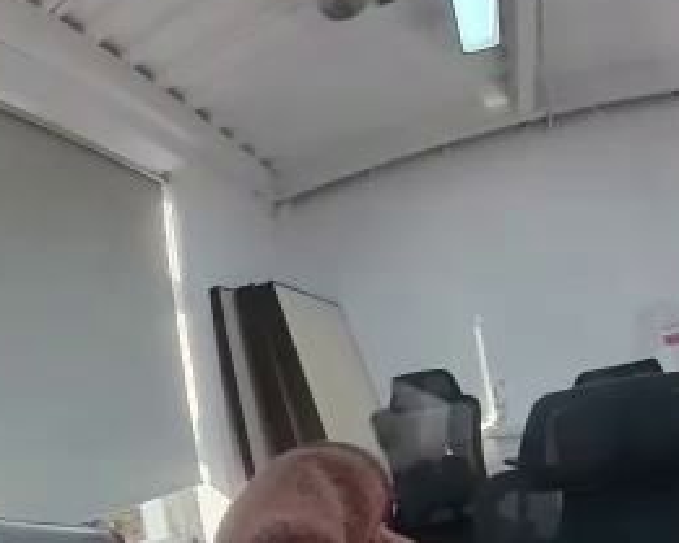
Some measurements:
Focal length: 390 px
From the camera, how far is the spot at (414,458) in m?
The distance from the camera to the spot at (414,458) is 1.61 meters.
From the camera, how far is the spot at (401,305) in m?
The distance from the camera to the spot at (401,305) is 2.74 meters.
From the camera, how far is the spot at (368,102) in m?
The distance from the camera to the spot at (368,102) is 2.64 meters.
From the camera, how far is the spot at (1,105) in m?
The distance from the camera to the spot at (1,105) is 1.44 meters.
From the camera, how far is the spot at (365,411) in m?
The distance from the camera to the spot at (365,411) is 2.34 meters.
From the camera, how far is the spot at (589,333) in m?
The distance from the camera to the spot at (589,333) is 2.19 meters.
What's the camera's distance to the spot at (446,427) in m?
The spot at (446,427) is at a depth of 1.68 meters.
